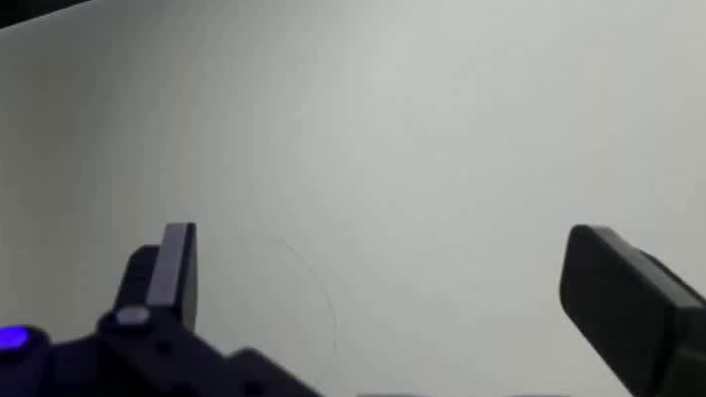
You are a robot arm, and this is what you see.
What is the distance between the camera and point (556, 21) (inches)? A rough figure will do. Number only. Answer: 14
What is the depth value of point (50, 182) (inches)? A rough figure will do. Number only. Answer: 11
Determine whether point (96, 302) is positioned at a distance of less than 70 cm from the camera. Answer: yes
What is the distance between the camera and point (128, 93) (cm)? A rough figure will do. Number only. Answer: 29
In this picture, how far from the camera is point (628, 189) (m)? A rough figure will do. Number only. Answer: 0.37
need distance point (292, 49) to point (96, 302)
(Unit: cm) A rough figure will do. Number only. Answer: 15
